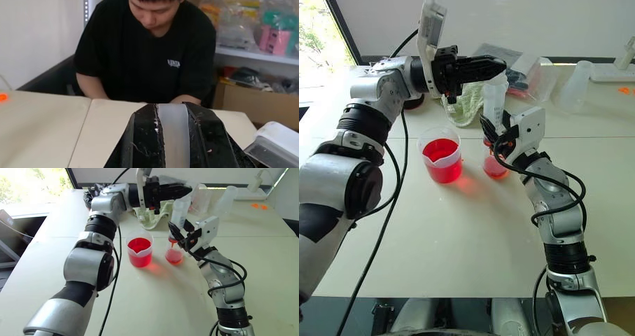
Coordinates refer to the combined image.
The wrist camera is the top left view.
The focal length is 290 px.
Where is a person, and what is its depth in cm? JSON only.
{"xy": [154, 44], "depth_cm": 94.4}
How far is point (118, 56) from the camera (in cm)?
96.1
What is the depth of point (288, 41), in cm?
159.3
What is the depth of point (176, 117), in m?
0.09
